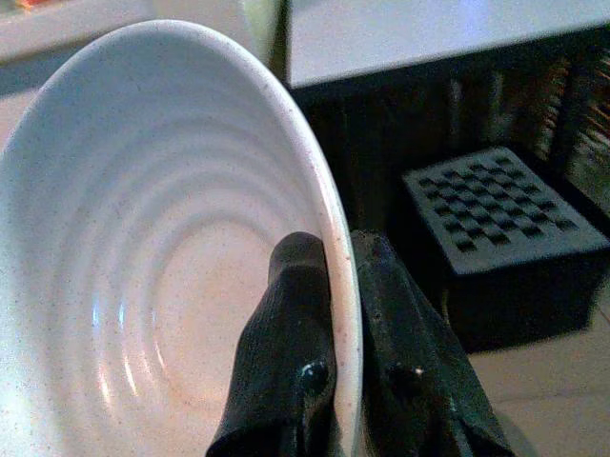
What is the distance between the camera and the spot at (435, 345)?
61 mm

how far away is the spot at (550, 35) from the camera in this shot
270 mm

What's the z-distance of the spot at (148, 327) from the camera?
148 mm

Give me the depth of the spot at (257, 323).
66 mm

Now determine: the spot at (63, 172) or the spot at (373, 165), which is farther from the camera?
the spot at (373, 165)

